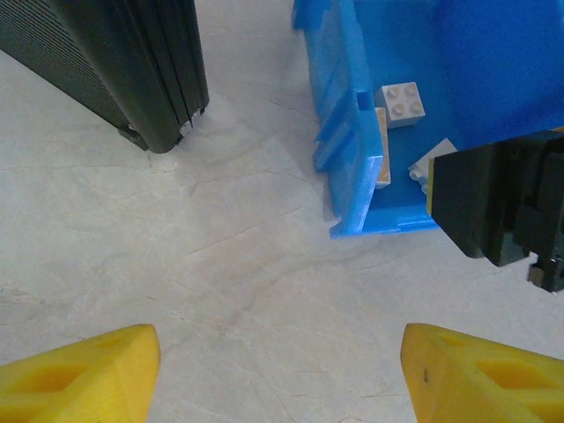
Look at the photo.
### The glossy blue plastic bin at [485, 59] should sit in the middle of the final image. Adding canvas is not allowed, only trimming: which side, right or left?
Left.

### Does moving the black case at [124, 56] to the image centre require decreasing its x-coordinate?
No.

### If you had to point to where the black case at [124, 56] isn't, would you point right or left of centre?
Right.

